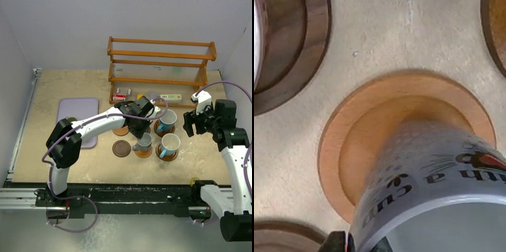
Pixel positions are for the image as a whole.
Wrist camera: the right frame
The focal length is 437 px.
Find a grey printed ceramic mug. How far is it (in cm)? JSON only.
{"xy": [467, 231], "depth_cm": 18.1}
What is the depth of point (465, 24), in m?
0.200
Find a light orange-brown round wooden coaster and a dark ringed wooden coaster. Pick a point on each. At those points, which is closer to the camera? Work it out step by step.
Light orange-brown round wooden coaster: at (377, 123), depth ≈ 20.7 cm
Dark ringed wooden coaster: at (293, 6), depth ≈ 18.1 cm
Depths: 18.1 < 20.7
Closer: dark ringed wooden coaster
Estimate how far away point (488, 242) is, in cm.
16.9
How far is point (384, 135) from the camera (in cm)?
21.0
